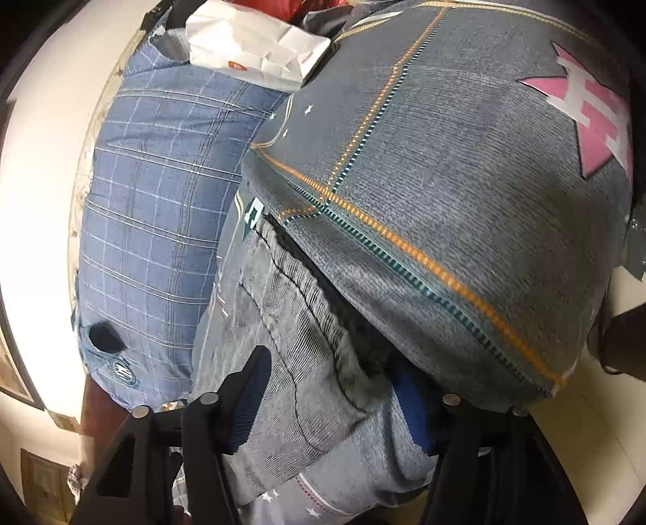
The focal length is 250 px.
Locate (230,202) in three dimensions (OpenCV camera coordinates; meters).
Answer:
(-0.214, -0.181, 0.502)

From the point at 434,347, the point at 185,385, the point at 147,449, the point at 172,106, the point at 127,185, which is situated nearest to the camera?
the point at 147,449

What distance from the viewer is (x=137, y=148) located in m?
0.39

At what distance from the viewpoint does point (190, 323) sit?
609mm

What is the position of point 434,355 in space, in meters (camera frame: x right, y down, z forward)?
(0.045, 0.030, 0.094)

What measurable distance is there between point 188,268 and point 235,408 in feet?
1.86

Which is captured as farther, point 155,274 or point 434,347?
point 155,274

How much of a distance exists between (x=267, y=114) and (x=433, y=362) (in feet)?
1.77

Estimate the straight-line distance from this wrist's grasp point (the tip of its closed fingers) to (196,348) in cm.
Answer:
57.0

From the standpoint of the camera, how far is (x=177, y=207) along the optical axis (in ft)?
1.54

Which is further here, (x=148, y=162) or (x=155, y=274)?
(x=155, y=274)

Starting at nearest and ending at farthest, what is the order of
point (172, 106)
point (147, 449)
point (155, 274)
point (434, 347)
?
point (147, 449) < point (434, 347) < point (172, 106) < point (155, 274)

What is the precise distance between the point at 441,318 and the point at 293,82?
38.7cm

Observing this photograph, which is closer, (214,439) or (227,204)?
(214,439)

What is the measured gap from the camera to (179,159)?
0.42 m

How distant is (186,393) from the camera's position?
2.370 ft

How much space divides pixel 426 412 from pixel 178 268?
2.029 feet

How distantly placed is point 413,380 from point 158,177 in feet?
1.98

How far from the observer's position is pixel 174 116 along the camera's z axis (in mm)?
373

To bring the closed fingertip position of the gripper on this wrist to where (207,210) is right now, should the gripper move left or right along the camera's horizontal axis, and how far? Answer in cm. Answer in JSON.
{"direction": "left", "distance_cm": 26.7}

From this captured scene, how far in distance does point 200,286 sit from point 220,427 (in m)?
0.58

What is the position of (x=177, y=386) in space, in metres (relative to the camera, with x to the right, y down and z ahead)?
(-0.521, 0.360, 0.699)

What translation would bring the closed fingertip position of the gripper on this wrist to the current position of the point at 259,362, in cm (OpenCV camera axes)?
(-3.3, 0.0, -2.1)

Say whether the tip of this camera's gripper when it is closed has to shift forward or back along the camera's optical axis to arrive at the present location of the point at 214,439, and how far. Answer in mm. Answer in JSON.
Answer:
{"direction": "back", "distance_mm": 69}

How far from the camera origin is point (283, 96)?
0.41 m

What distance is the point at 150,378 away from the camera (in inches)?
26.22

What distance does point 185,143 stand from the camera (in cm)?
40.9
